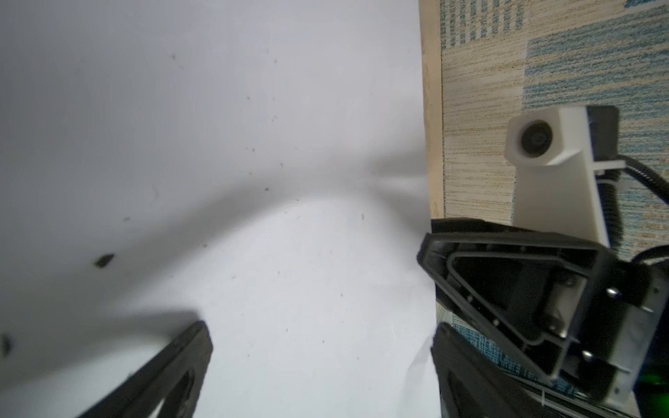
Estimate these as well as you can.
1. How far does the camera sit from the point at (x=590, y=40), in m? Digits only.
0.289
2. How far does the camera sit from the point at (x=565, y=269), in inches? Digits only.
4.6
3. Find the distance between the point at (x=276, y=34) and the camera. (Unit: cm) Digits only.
9.4
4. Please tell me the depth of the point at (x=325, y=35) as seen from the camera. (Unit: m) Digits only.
0.112
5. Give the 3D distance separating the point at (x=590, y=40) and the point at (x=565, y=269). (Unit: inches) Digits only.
13.8
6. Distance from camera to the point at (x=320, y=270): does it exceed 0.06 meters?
Yes
